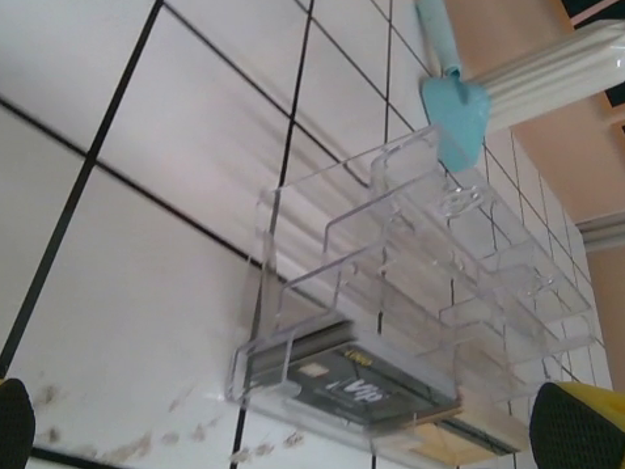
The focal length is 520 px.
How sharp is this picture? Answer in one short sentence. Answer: The picture is somewhat soft and blurry, with grainy detail.
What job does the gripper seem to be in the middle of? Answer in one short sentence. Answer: It seems to be working with cards in a clear plastic card holder, perhaps putting them in or taking them out.
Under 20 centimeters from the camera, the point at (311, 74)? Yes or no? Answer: No.
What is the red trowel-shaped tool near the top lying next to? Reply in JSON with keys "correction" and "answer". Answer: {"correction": "The trowel-shaped tool is light blue, not red.", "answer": "It is next to a whitish, ridged object."}
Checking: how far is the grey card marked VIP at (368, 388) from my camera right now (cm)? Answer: Its depth is about 23.3 centimeters.
